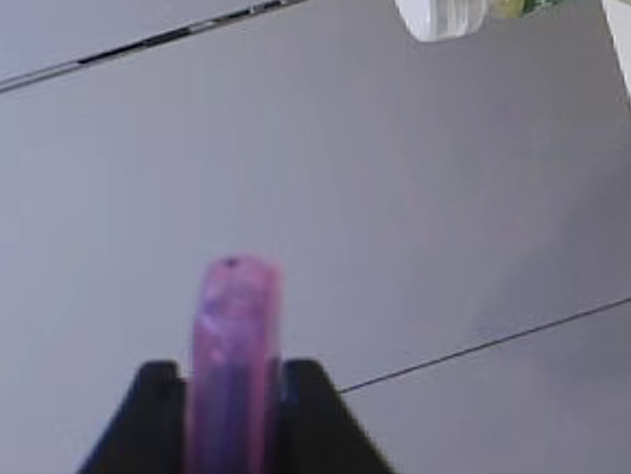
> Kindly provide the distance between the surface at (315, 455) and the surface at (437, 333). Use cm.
105.9 cm
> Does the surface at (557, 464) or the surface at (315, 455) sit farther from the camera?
The surface at (557, 464)
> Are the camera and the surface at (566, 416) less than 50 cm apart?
No
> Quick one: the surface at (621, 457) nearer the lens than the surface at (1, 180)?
No
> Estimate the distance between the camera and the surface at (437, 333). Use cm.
114.4 cm
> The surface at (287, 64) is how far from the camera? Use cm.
104.6 cm
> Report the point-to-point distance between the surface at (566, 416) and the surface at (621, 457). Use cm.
8.0 cm
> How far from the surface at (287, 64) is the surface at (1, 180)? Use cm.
30.1 cm
